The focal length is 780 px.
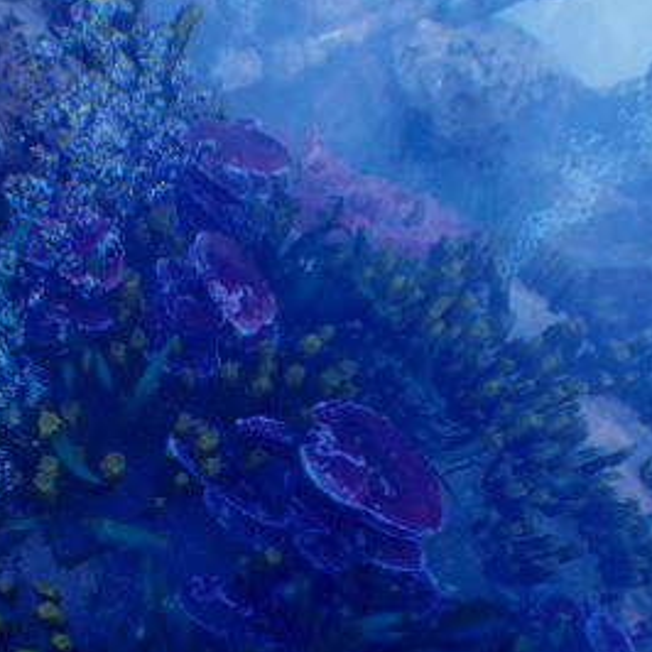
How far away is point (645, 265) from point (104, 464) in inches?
350

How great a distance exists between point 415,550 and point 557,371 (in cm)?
424

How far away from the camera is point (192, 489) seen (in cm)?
493

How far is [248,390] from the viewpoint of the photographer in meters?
5.21

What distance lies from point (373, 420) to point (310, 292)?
172 centimetres

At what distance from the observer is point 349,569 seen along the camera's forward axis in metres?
4.80

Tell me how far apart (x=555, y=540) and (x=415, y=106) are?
26.7 ft

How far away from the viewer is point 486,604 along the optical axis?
13.8 feet

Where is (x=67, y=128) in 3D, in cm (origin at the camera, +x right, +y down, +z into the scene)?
(-166, -121, 514)

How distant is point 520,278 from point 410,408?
5.72m

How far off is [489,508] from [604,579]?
5.86 feet

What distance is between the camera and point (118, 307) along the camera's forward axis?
5.12 metres

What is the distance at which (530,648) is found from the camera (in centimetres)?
566

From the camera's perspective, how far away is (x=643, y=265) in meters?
11.3

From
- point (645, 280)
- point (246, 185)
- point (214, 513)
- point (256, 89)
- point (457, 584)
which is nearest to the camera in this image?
point (214, 513)

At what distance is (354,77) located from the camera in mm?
15160

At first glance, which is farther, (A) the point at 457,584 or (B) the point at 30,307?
(A) the point at 457,584

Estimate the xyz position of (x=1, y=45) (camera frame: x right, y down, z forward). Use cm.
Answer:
(-199, -165, 496)

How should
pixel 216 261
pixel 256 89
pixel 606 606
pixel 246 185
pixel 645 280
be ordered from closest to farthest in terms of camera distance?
pixel 216 261
pixel 246 185
pixel 606 606
pixel 645 280
pixel 256 89

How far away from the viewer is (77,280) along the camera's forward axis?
476 centimetres

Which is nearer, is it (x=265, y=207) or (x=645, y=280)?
(x=265, y=207)

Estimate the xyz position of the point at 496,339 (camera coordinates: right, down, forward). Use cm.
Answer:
(168, 22, 850)

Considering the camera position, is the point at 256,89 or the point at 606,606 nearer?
the point at 606,606
